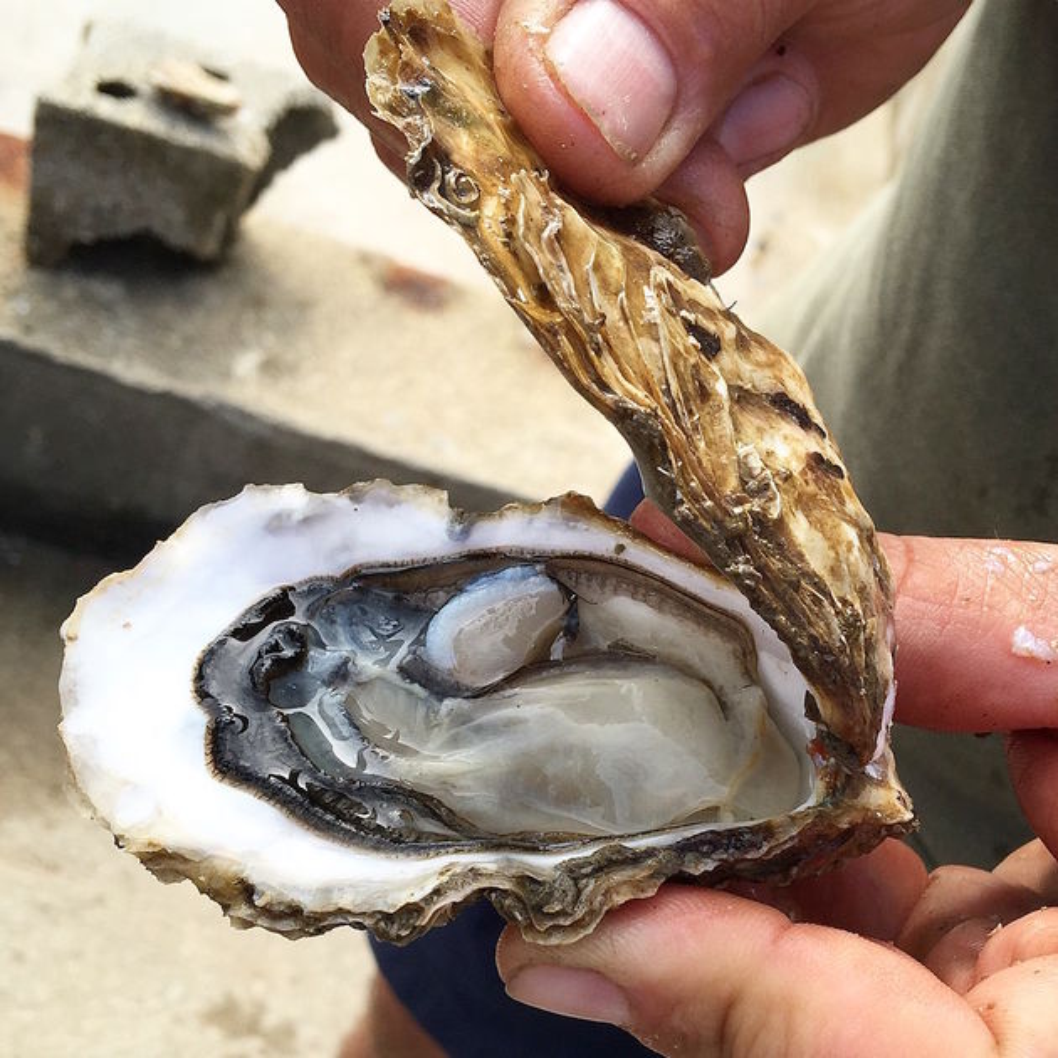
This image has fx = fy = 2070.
Going straight from the oyster shell at (439,731) to pixel (1045,655) covers 7.4 centimeters.
Going straight from pixel (514,244) to pixel (496,7) covers 4.6 centimeters.
The camera's distance to the oyster shell at (439,731) comes out to 25.4 centimeters.
The depth of pixel (514,244) is 20.4 centimeters.
In this image, the depth of pixel (496,7) is roughly 23.7 centimeters.
Comparing pixel (1045,655) with pixel (692,346), the nearer to the camera is pixel (692,346).
